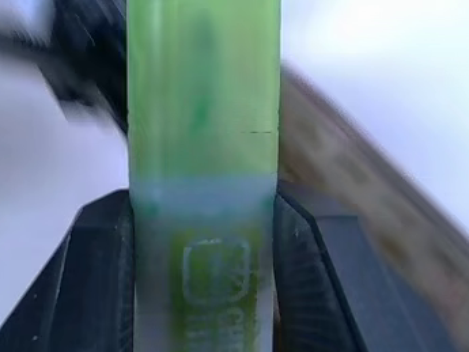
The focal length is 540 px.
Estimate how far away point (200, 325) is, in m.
0.09
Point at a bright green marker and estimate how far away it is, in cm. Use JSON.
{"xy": [203, 21], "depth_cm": 8.8}
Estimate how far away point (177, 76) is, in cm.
8.8
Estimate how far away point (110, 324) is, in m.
0.06
